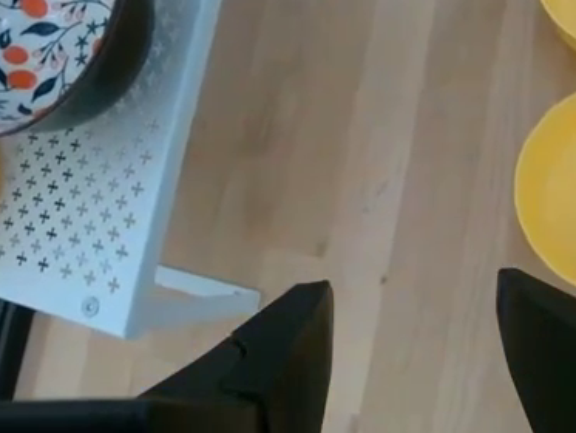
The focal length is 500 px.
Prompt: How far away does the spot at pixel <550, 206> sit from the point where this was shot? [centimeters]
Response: approximately 29 centimeters

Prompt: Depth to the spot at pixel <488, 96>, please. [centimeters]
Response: approximately 33 centimeters

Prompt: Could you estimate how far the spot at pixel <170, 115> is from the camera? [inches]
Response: approximately 10 inches

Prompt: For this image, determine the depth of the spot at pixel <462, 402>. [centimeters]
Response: approximately 32 centimeters

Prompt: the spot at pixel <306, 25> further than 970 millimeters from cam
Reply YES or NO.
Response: NO

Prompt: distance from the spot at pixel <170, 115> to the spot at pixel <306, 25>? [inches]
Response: approximately 7 inches

